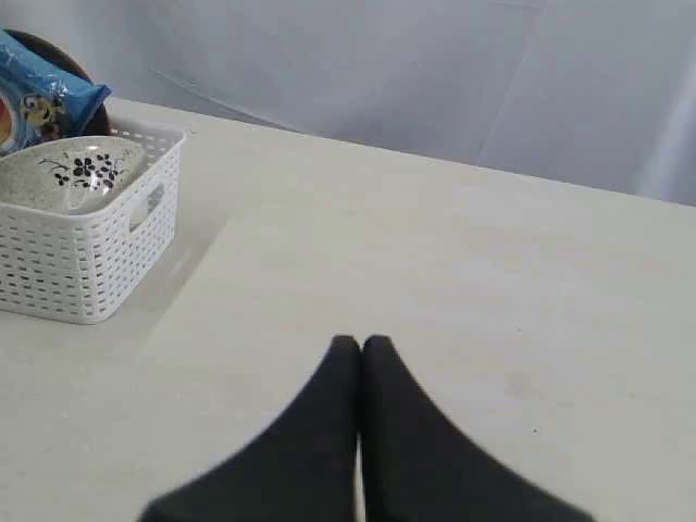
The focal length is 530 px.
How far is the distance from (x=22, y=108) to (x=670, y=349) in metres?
0.514

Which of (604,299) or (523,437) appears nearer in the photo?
(523,437)

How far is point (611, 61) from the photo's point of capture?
0.790 m

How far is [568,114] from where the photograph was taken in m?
0.847

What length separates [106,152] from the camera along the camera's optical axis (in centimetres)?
35.8

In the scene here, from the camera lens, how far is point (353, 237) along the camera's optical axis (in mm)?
489

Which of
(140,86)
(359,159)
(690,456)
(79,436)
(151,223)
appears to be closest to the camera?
(79,436)

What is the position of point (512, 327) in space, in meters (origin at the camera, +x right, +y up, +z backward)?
(0.129, -0.068, -0.417)

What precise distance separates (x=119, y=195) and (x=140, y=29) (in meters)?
0.652

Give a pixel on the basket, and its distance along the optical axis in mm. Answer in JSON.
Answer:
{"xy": [75, 261], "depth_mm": 328}

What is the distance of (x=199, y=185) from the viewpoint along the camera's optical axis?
52.5cm

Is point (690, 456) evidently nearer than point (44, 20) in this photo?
Yes

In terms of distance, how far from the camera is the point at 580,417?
0.353 m

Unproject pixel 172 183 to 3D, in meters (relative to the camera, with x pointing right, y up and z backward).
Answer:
(-0.136, 0.044, -0.419)

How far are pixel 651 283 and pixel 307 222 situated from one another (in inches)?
12.84

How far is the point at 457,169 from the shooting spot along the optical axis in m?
0.656

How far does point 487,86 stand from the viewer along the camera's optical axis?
0.846m

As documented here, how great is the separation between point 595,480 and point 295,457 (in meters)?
0.310
